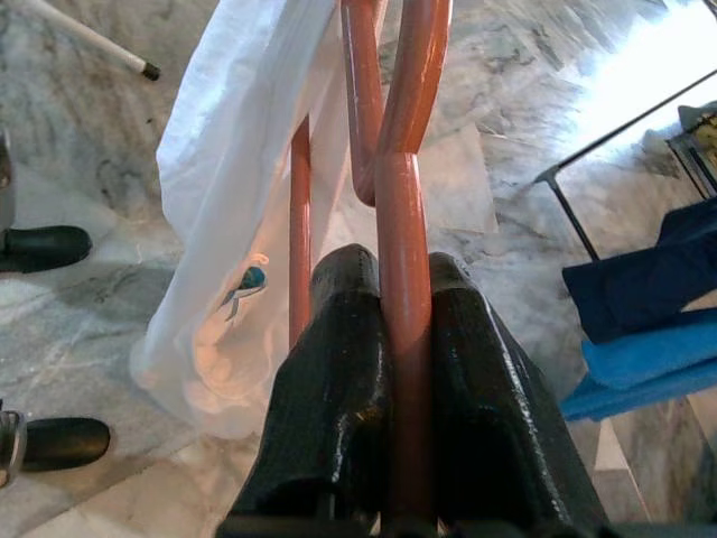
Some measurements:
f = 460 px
Please tell me the depth of pixel (233, 466) as seen from the camera. In cm, please. Reply in plain English.
The depth is 72.3 centimetres.
Tell me the distance from the viewpoint to pixel (324, 173). In cm, please. Reply in plain English.
16.6 centimetres, roughly.
Depth-wise, which is further back, pixel (474, 195) or pixel (221, 452)? Reply in plain English.
It would be pixel (474, 195).
Say the depth of pixel (369, 116). In cm, please. Reply in plain English.
9.1 centimetres.
Give me the range from the camera to pixel (287, 145). In cm, please. Reply in plain English.
It's 16.3 centimetres away.
Pixel (324, 173) from pixel (221, 452), distance (cm)? Reply in plain English.
Somewhere around 68.4 centimetres.
